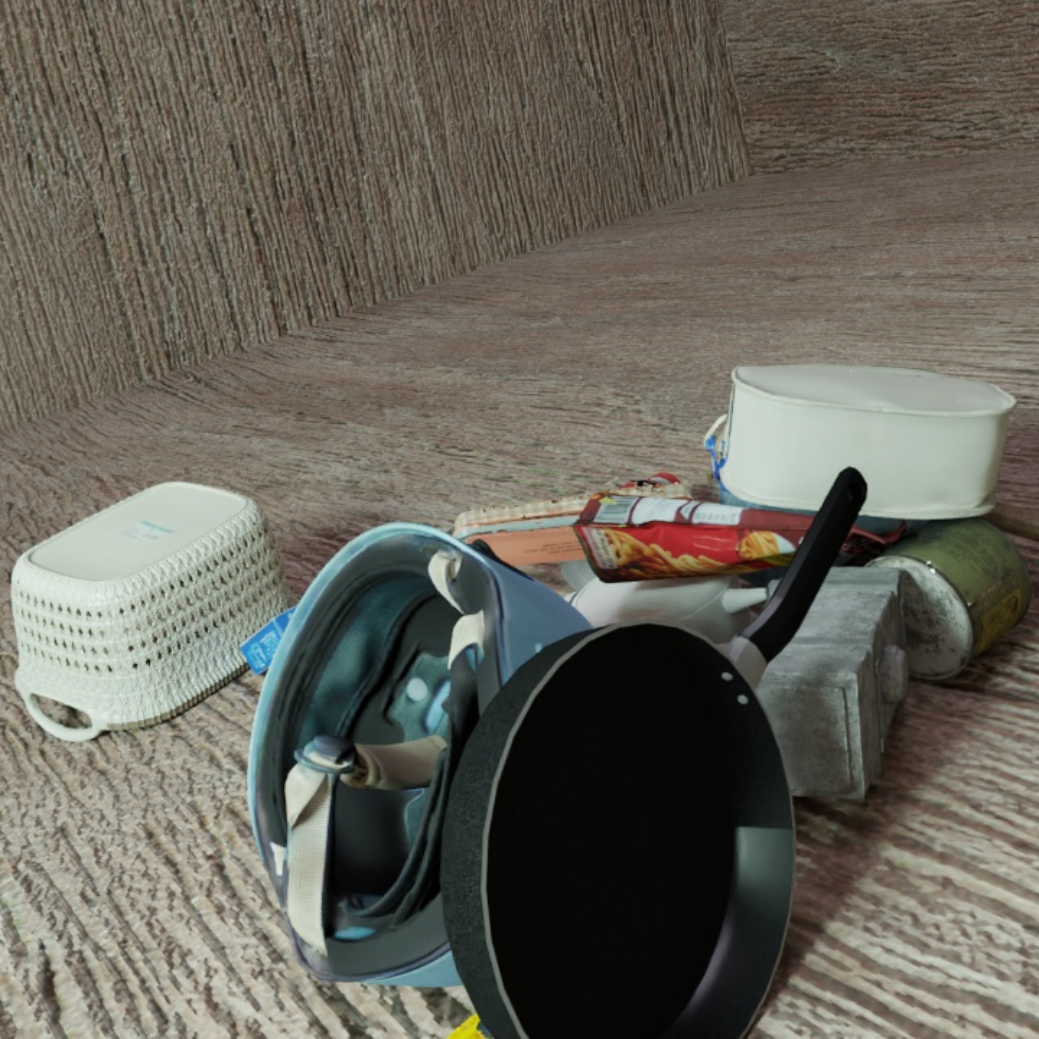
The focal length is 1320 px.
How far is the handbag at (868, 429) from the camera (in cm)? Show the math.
Edge pixels: (708, 431), (1001, 456)
Real size ≈ 20.1 cm
Size in pixels = √((1001 − 708)² + (456 − 431)²) = 294 px
Distance = focal length × real size / size in pixels = 1320 × 20.1 / 294 = 90.2 cm
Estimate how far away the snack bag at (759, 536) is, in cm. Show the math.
Edge pixels: (574, 529), (905, 529)
Real size ≈ 22.0 cm
Size in pixels = 905 − 574 = 331 px
Distance = focal length × real size / size in pixels = 1320 × 22.0 / 331 = 87.7 cm
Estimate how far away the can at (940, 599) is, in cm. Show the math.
Edge pixels: (929, 523), (981, 652)
Real size ≈ 9.2 cm
Size in pixels = √((981 − 929)² + (652 − 523)²) = 139 px
Distance = focal length × real size / size in pixels = 1320 × 9.2 / 139 = 87.4 cm
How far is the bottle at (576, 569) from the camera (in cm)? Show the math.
Edge pixels: (562, 578), (681, 478)
Real size ≈ 13.8 cm
Size in pixels = √((681 − 562)² + (578 − 478)²) = 155 px
Distance = focal length × real size / size in pixels = 1320 × 13.8 / 155 = 117.5 cm
